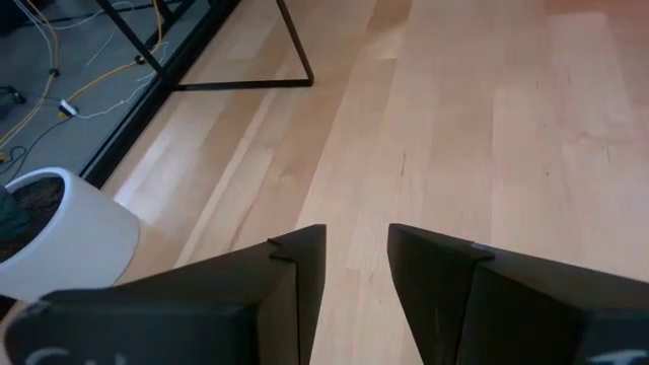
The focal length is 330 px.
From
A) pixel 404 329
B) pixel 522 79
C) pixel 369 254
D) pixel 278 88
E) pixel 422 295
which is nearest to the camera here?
pixel 422 295

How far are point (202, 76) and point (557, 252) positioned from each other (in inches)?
18.65

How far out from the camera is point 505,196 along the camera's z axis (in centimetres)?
23.8

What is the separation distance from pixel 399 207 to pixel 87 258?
24.7 centimetres

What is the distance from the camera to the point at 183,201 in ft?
1.07

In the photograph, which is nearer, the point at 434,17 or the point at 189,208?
the point at 189,208

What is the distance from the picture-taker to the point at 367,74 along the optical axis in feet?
1.24

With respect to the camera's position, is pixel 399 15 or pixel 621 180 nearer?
pixel 621 180

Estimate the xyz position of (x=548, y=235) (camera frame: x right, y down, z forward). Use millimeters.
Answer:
(145, 34, 213)

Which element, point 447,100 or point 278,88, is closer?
point 447,100

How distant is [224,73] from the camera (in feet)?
1.54

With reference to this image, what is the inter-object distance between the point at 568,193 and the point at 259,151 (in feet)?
0.88

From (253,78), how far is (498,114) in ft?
1.00

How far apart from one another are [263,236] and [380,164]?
11.8 cm

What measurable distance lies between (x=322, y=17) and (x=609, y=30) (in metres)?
0.35

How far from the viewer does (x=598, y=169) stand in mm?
233

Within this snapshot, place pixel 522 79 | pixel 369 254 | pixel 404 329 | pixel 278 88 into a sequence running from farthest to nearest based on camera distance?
pixel 278 88 → pixel 522 79 → pixel 369 254 → pixel 404 329

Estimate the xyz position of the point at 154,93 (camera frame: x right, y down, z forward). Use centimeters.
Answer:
(-24.0, -12.5, 45.3)

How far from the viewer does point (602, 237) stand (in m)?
0.20

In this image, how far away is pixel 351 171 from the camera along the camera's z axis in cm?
29.2

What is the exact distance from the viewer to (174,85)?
18.56 inches

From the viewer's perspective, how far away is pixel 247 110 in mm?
395

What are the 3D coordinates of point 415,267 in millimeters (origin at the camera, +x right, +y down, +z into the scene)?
(23, 22, 86)
